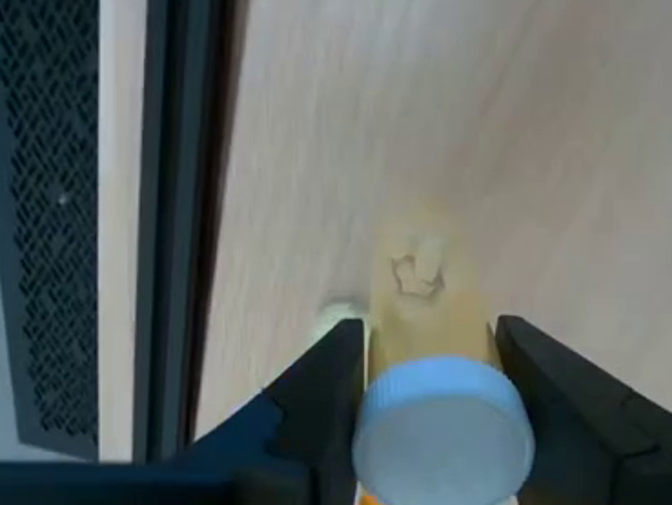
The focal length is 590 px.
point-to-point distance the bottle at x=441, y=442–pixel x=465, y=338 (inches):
0.7
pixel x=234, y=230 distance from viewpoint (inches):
6.7
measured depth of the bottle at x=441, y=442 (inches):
3.0
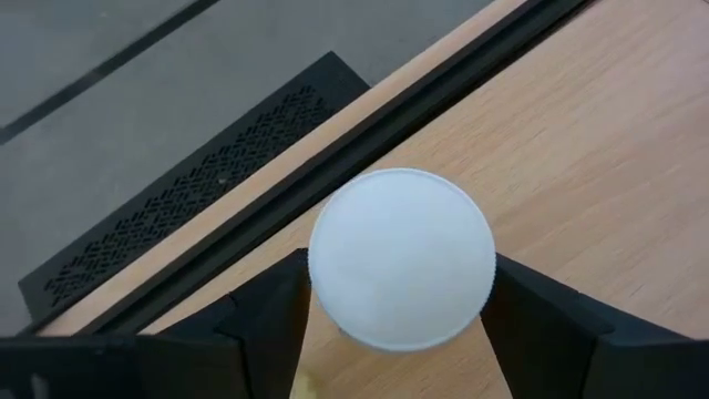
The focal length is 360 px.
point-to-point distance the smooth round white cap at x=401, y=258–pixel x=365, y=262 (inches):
0.3
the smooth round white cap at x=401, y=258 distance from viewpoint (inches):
3.2
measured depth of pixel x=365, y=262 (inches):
3.2
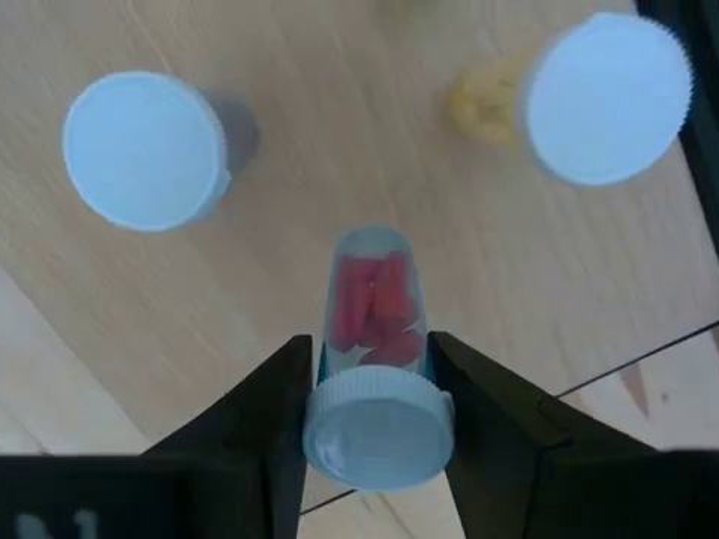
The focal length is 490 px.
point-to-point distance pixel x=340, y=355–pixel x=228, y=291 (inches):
2.6
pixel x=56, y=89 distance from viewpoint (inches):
5.0
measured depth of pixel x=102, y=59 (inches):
5.0
